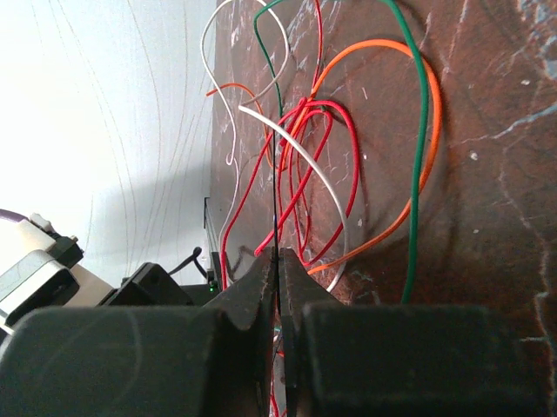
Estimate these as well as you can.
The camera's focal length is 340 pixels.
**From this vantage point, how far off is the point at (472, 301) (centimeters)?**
8.2 centimeters

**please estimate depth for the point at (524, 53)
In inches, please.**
2.6 inches

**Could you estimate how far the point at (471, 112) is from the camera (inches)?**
3.1 inches

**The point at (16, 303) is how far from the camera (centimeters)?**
19.0 centimeters

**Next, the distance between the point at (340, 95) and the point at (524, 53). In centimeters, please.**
8.1 centimeters

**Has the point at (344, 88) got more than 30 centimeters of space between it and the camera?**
no

